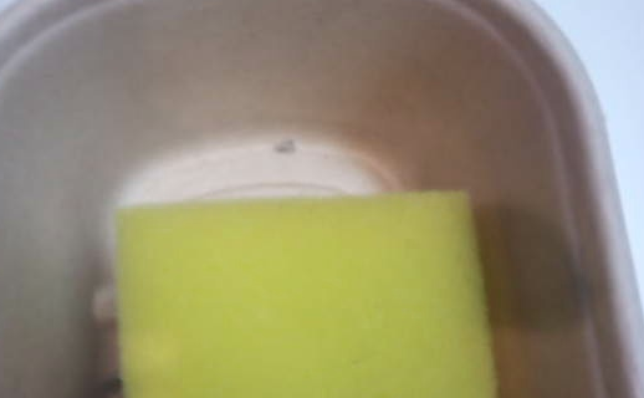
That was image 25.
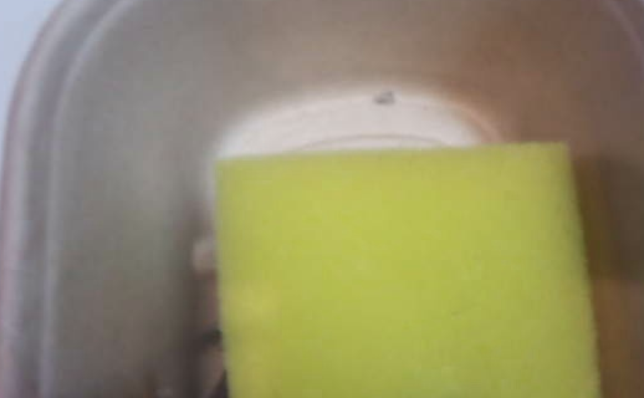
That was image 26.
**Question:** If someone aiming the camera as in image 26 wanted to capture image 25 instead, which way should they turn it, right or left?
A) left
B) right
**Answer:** B) right

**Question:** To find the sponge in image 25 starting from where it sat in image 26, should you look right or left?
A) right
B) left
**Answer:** B) left

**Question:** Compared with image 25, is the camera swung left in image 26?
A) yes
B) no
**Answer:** A) yes

